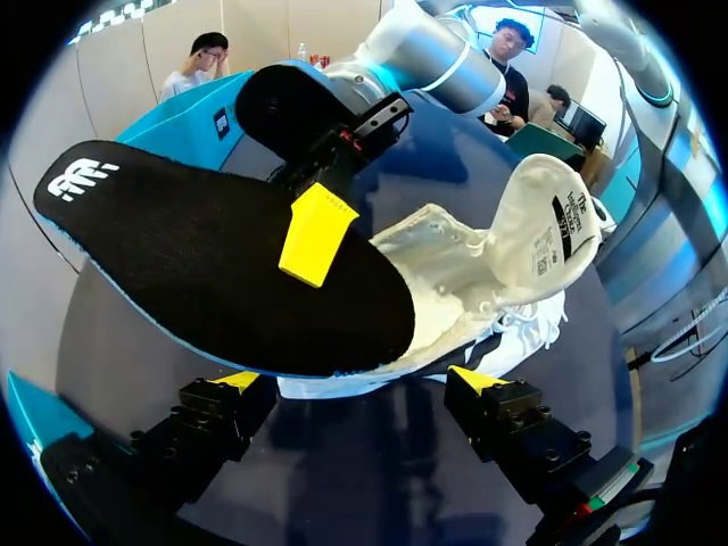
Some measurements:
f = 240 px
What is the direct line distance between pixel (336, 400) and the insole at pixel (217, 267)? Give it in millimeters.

148 mm

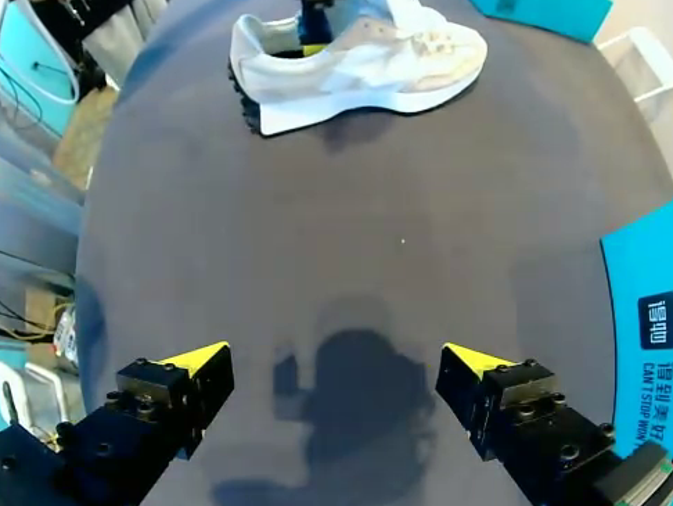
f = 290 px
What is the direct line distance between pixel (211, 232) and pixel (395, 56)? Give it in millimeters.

243 mm

